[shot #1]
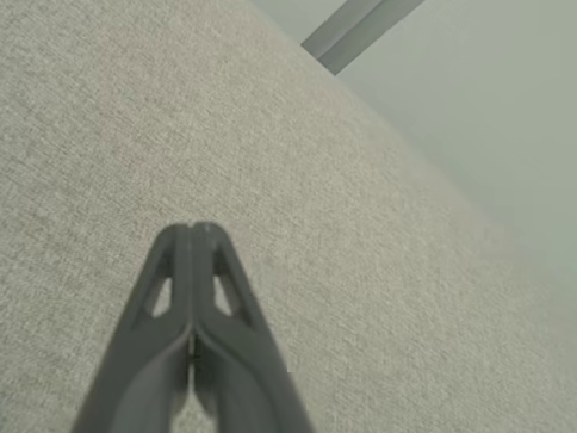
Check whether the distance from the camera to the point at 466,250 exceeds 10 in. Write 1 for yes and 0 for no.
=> 1
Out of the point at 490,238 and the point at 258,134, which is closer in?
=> point at 258,134
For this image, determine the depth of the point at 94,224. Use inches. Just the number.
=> 6.9
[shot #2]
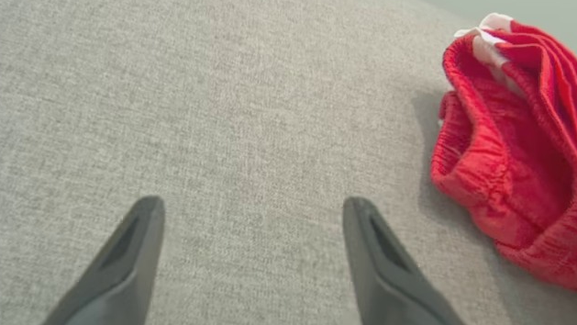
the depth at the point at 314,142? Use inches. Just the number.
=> 7.7
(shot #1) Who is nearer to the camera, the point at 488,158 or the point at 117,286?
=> point at 117,286
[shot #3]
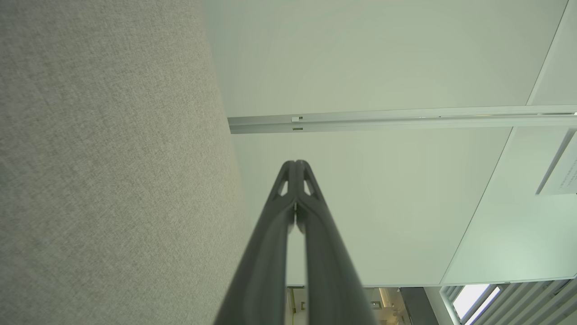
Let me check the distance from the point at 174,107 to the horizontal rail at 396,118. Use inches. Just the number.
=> 24.3
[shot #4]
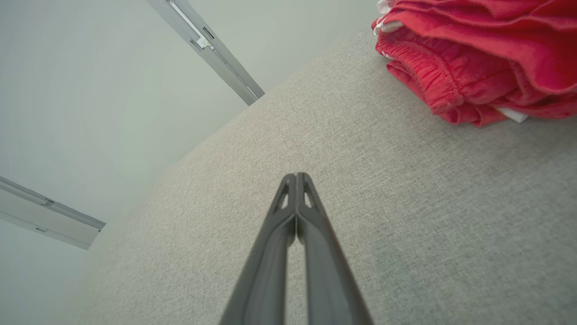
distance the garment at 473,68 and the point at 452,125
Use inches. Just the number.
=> 1.7
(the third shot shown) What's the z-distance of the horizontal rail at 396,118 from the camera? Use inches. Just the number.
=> 25.6
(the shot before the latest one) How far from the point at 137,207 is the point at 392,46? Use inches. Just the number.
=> 25.5
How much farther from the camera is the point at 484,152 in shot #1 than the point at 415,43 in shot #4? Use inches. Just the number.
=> 25.8
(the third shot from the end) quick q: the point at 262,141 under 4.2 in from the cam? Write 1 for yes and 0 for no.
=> 0
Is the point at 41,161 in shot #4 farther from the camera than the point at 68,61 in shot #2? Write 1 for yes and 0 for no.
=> 1
